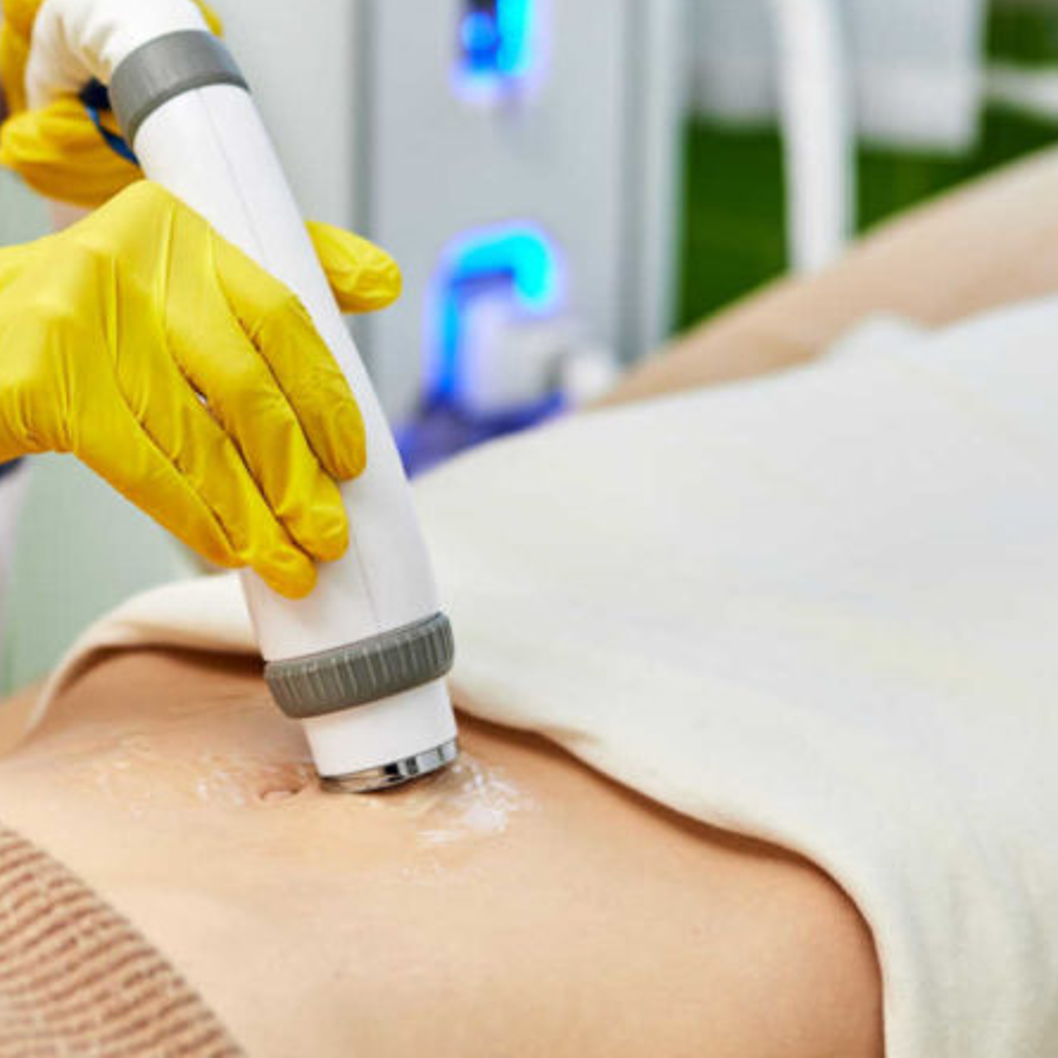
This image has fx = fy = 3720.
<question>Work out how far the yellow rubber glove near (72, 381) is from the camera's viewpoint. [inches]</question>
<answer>43.4</answer>
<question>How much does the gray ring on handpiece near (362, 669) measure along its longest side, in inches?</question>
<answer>2.2</answer>
